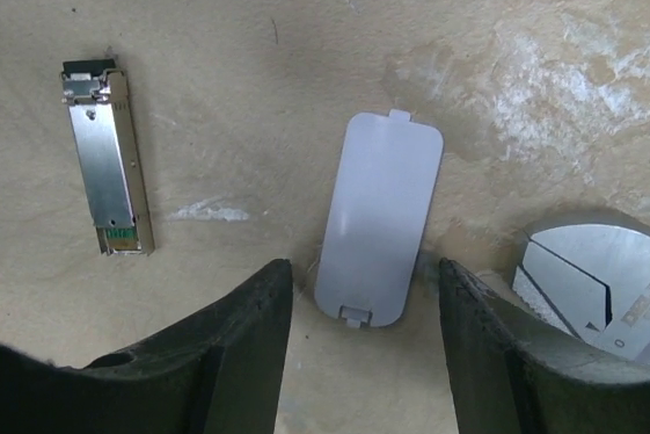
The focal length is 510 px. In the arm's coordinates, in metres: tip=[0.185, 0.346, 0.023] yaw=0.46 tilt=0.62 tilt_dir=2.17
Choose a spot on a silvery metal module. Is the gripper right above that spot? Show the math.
Silvery metal module: pixel (93, 79)
Where the gripper would land: (364, 273)
Gap right in the picture ≈ -0.072 m
Gap up in the picture ≈ 0.055 m
Picture right, in the arm's axes = (cos(yaw), sin(yaw)) = (cos(0.46), sin(0.46)) = (0.896, 0.444)
Picture up, in the arm's axes = (-sin(yaw), cos(yaw)) = (-0.444, 0.896)
Move = gap right · picture right + gap up · picture up = -0.072 · (0.896, 0.444) + 0.055 · (-0.444, 0.896) = (-0.089, 0.017) m
Target = tip + move = (0.185, 0.346) + (-0.089, 0.017) = (0.096, 0.363) m
Distance to move = √((-0.089)² + 0.017²) = 0.091 m
Lined up (within 0.02 m)? 0.091 ≥ 0.02, so no
